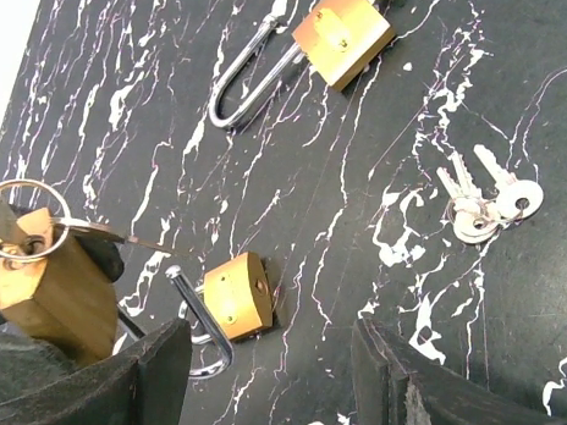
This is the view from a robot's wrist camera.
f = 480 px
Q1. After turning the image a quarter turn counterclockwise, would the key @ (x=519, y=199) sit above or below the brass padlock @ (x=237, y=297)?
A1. above

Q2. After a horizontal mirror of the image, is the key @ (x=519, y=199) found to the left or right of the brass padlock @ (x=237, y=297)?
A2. left

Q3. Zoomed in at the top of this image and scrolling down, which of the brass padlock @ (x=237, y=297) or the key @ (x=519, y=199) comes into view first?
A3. the key

